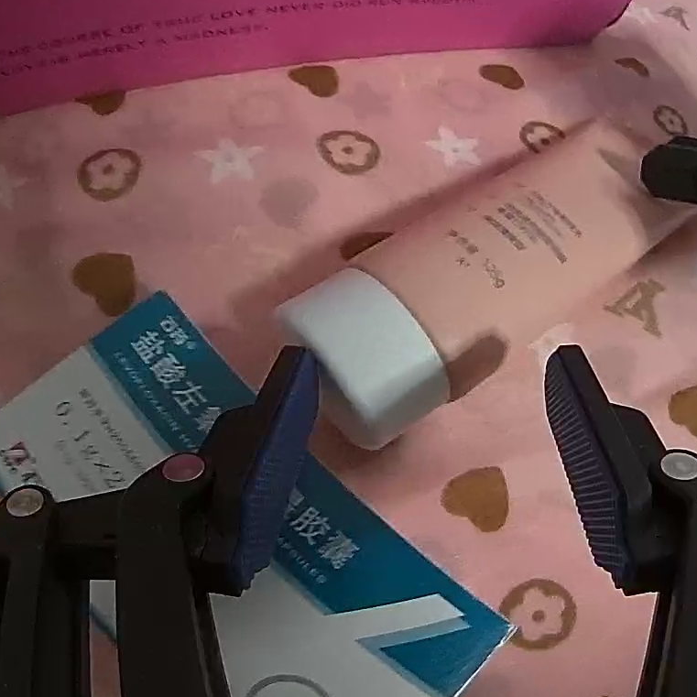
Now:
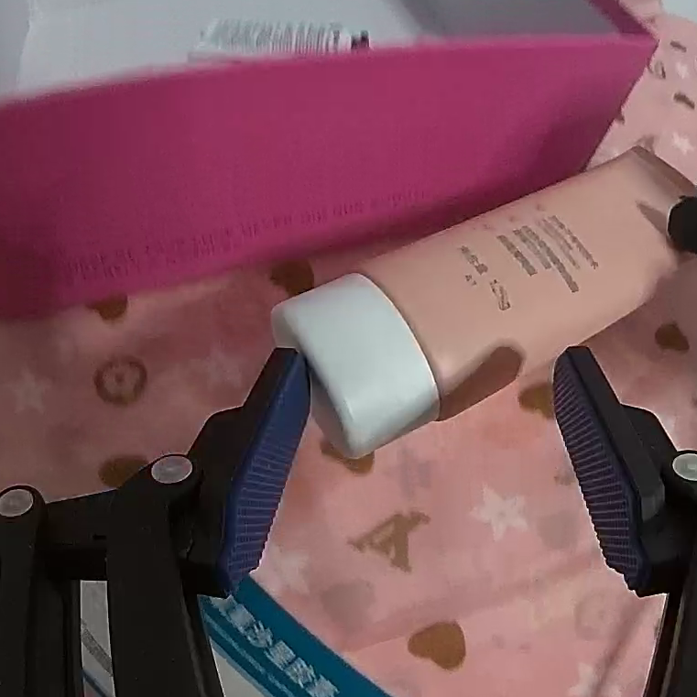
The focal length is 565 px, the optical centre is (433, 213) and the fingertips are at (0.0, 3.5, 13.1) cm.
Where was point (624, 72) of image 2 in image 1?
out of view
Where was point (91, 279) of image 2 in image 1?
[84, 67]
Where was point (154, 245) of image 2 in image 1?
[160, 23]
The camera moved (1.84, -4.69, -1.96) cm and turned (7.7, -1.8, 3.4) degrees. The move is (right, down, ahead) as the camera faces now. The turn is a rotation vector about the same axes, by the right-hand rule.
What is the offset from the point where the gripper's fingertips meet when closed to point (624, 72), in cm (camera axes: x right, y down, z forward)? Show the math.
Same point in image 1: out of view, so can't triangulate
Estimated depth ≈ 22.6 cm
Right of the camera ≈ 8.1 cm
Down from the camera ≈ -6.0 cm
From the fingertips = (right, down, depth) - fingertips = (8.1, -6.0, 22.6) - (0.0, 3.5, 13.1) = (8.1, -9.5, 9.5) cm
Between the fingers? no
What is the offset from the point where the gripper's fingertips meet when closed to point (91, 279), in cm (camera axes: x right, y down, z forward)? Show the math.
Same point in image 1: (84, 67)
Lens distortion: too large to triangulate
Estimated depth ≈ 18.4 cm
Right of the camera ≈ -12.9 cm
Down from the camera ≈ 2.5 cm
From the fingertips = (right, down, depth) - fingertips = (-12.9, 2.5, 18.4) - (0.0, 3.5, 13.1) = (-12.9, -1.0, 5.3) cm
Between the fingers? no
